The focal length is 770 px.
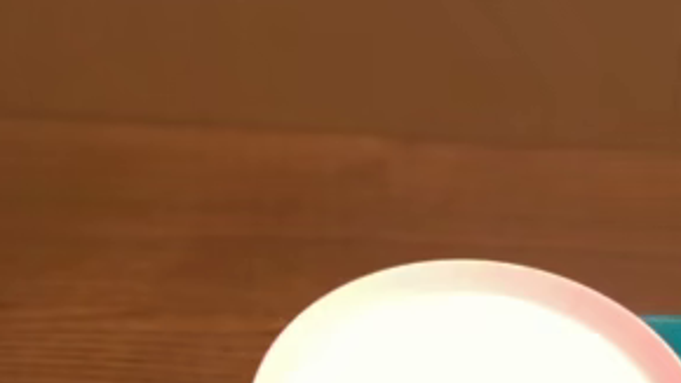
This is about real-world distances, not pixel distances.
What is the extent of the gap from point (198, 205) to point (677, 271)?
31.0cm

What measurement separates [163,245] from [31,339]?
0.326 ft

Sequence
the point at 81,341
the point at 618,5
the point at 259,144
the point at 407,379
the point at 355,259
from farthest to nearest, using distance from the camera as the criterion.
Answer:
the point at 259,144, the point at 618,5, the point at 355,259, the point at 81,341, the point at 407,379

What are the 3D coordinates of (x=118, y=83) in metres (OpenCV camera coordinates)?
(-0.172, -0.085, 0.642)

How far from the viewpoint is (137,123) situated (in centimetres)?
64.7

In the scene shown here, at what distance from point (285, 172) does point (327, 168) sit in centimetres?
3.1

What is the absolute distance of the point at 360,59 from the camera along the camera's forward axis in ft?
1.978

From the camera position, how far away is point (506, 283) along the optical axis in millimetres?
370

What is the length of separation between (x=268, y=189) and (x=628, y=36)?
11.49 inches

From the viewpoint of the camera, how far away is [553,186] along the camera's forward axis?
0.539 metres

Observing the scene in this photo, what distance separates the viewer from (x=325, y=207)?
0.516 m

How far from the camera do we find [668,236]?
0.471 m

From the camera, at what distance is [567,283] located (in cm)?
35.7

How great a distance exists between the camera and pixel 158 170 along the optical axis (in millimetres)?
571

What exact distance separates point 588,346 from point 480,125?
296 mm

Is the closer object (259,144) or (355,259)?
(355,259)

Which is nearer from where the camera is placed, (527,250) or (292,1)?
(527,250)

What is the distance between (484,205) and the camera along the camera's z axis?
20.28 inches

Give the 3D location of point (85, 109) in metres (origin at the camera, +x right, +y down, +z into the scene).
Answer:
(-0.202, -0.065, 0.657)

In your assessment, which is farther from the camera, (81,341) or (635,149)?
(635,149)

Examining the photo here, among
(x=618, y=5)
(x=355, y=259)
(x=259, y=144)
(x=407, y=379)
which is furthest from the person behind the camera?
(x=259, y=144)

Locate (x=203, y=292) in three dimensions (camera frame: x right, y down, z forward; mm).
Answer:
(-74, 56, 433)

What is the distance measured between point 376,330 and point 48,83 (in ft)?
1.355
